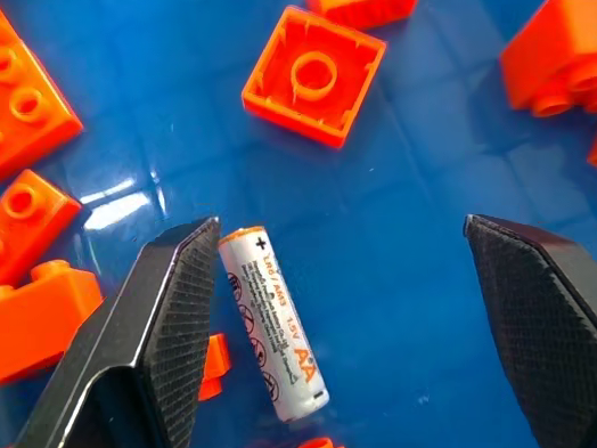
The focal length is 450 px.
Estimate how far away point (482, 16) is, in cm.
14.8
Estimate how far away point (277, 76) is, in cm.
13.9
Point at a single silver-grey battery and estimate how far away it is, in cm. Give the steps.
Location: (271, 325)
Edges: (239, 229), (306, 415)
Span in the image = sqrt((306 - 239)^2 + (415 - 229)^2) = 198 px
Real span ≈ 4.9 cm
Distance = focal length * real span / span in the image = 450 * 4.9 / 198 = 11.1 cm
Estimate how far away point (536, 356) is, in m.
0.07
